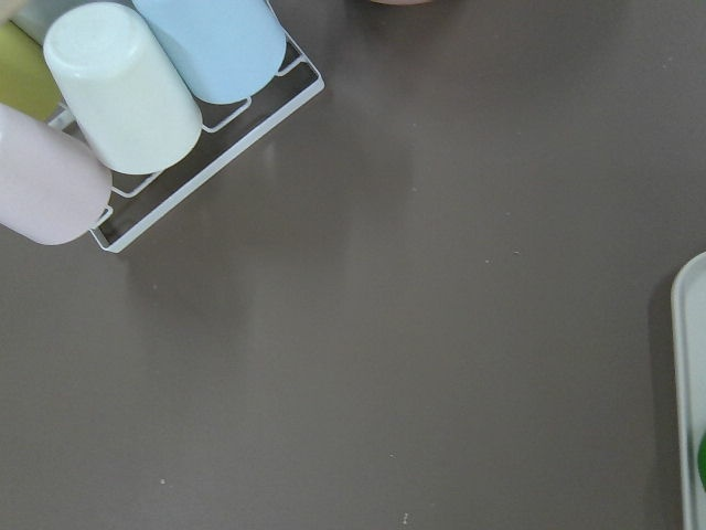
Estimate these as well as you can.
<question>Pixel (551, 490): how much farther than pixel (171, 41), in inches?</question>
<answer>Taking pixel (171, 41) as the reference, pixel (551, 490) is farther away by 3.0 inches.</answer>
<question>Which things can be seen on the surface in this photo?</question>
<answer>Cups, a white wire rack, and part of a white tray</answer>
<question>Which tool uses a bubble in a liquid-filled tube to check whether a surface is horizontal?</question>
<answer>A spirit level</answer>
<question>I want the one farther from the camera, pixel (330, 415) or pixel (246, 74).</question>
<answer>Between pixel (330, 415) and pixel (246, 74), the greater distance from the camera belongs to pixel (330, 415).</answer>
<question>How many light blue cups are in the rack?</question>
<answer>One</answer>
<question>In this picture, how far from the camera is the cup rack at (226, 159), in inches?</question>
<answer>The cup rack at (226, 159) lies at roughly 15.7 inches from the camera.</answer>
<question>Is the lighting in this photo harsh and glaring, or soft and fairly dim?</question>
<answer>Soft and fairly dim</answer>
